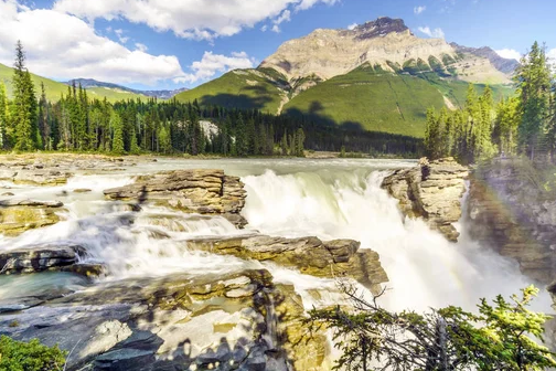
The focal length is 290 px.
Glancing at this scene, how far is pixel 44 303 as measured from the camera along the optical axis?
11.4 meters

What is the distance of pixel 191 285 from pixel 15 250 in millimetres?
9790

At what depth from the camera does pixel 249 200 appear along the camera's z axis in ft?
100

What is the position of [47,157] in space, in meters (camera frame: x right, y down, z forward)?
(-42.65, -5.18, 52.16)

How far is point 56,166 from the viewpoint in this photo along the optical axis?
136 feet

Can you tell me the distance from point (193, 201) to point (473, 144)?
63022 millimetres

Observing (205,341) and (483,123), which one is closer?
(205,341)

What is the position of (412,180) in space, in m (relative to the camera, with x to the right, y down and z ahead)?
(16.16, -0.58, 35.63)

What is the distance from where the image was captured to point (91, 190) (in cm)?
2835

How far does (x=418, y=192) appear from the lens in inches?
1375

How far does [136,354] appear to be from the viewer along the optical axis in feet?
29.0

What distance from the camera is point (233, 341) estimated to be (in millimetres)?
10540

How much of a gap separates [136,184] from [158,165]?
34.3 meters

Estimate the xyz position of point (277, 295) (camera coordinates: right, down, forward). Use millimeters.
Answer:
(-45, 5227, 13750)

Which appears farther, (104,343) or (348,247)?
(348,247)

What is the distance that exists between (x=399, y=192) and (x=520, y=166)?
46.0 feet

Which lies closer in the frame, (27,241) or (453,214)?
(27,241)

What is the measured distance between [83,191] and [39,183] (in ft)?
24.8

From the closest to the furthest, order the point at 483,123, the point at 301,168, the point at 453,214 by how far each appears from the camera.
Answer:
the point at 453,214, the point at 301,168, the point at 483,123

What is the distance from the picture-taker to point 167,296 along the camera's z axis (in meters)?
12.4

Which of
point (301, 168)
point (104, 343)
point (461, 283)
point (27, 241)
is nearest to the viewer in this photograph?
point (104, 343)

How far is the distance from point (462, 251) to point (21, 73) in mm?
89041

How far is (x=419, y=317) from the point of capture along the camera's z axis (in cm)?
471
